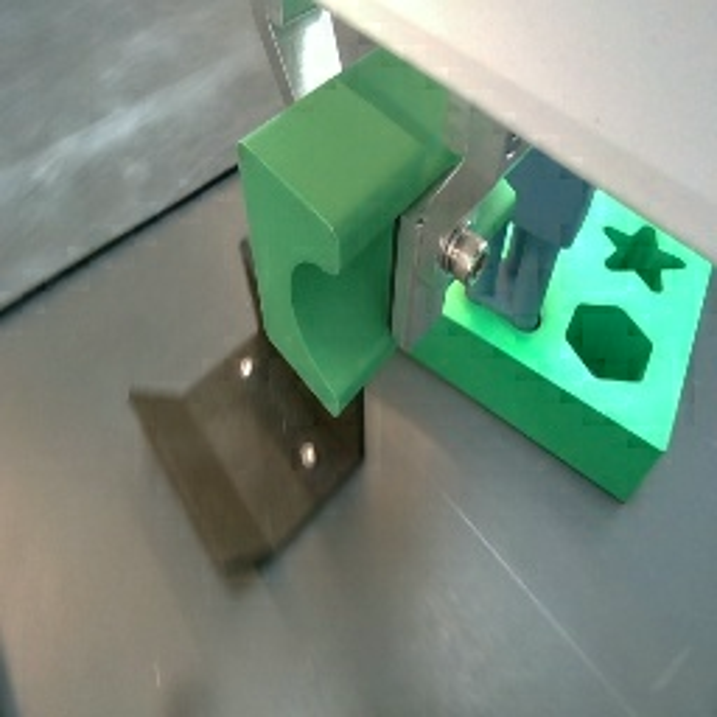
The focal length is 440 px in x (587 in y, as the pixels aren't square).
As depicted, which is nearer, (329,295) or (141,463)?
(329,295)

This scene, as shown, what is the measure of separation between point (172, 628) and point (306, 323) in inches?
7.41

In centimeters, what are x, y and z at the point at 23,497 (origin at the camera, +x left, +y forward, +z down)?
(22.2, 29.5, 7.1)

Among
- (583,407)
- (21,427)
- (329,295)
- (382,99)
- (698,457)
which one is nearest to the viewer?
(382,99)

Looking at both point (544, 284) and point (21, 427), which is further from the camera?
point (21, 427)

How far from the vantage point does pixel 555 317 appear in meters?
0.29

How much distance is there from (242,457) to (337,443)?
0.212ft

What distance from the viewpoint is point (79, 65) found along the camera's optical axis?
15.93 inches

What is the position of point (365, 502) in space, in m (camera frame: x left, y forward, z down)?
(-0.010, 0.284, 0.070)

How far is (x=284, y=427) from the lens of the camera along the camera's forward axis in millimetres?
305

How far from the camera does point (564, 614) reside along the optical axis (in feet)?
0.81

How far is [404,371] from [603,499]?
0.479 feet

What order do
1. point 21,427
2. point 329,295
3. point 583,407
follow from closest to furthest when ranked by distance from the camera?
point 329,295, point 583,407, point 21,427

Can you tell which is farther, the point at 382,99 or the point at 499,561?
the point at 499,561

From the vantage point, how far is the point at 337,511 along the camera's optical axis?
0.923 feet

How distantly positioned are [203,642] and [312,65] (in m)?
0.23

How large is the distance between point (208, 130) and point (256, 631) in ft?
1.21

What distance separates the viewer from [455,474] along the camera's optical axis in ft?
0.95

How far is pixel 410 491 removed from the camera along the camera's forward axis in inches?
11.27

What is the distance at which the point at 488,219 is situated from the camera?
0.17m

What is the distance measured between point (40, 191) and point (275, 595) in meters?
0.34

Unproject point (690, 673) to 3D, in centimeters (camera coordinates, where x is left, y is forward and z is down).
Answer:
(-18.0, 23.0, 12.5)

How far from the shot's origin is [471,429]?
30.6cm
